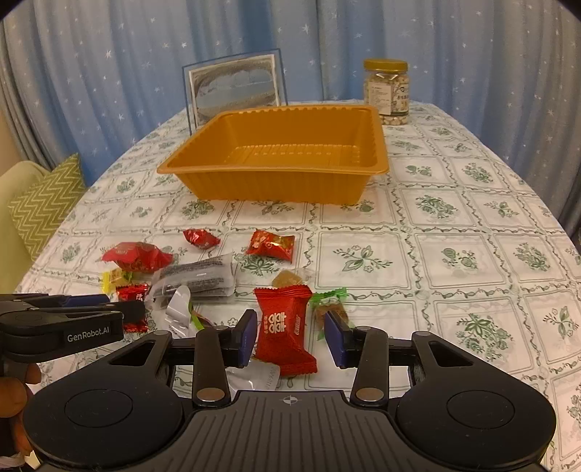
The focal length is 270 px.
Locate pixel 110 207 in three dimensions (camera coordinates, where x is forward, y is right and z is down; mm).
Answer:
(385, -307, -75)

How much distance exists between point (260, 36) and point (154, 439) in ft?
2.985

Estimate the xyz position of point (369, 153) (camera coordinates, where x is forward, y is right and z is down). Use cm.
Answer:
(31.1, 9.8, -12.2)

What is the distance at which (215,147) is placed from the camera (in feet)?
1.313

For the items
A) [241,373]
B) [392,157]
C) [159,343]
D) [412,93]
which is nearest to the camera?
[159,343]

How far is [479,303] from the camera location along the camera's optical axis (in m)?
0.189

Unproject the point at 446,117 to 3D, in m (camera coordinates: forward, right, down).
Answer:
(0.527, 0.384, -0.327)

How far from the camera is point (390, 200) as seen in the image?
306 mm

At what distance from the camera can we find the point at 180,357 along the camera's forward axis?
82mm

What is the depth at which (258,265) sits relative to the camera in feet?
0.835

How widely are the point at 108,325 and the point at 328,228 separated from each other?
0.729 feet

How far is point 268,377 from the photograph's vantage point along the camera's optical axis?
16.0cm

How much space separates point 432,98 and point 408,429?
0.870 metres

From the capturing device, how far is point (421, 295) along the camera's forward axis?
0.207 metres

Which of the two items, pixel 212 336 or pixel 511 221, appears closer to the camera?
pixel 212 336

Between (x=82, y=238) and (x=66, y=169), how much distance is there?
0.693 metres

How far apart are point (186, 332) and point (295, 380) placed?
0.303 feet

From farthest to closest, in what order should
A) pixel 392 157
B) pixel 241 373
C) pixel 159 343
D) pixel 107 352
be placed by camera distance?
pixel 392 157
pixel 107 352
pixel 241 373
pixel 159 343

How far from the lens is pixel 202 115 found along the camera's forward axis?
1.671ft

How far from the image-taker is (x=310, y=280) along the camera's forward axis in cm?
23.4

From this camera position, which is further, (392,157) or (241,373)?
(392,157)

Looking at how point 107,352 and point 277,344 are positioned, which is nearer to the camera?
point 277,344

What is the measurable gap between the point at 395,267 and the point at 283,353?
5.13 inches
